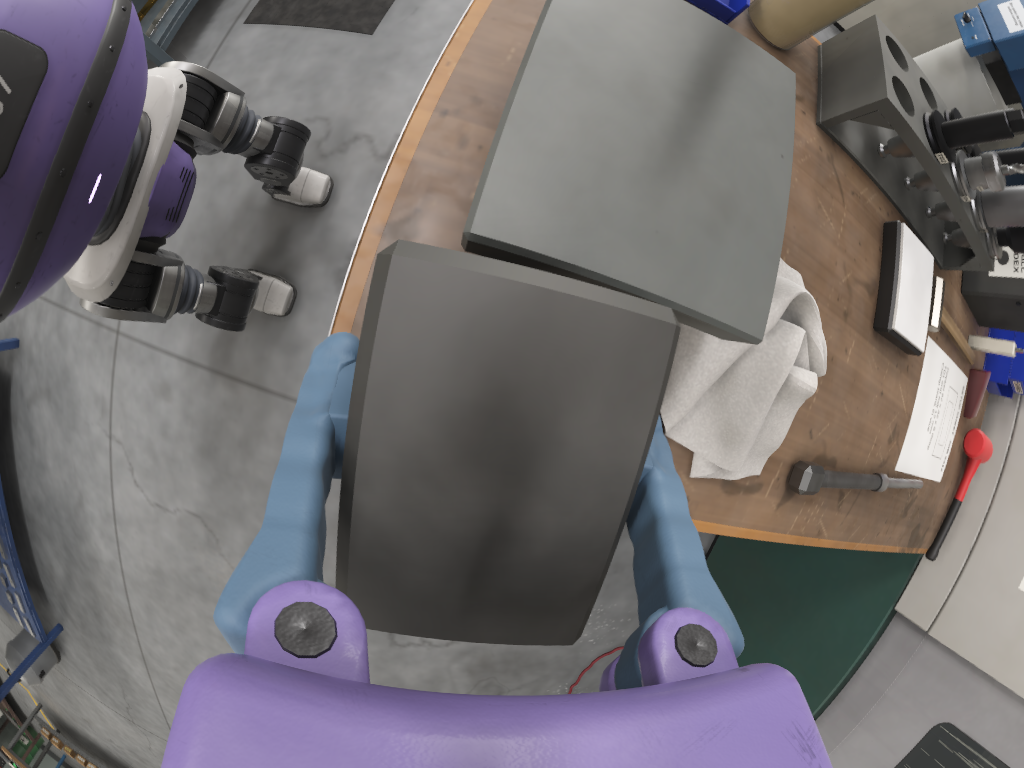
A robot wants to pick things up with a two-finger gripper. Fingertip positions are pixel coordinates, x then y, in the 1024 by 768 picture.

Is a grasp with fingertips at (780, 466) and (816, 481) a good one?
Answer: Yes

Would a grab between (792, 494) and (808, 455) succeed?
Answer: Yes

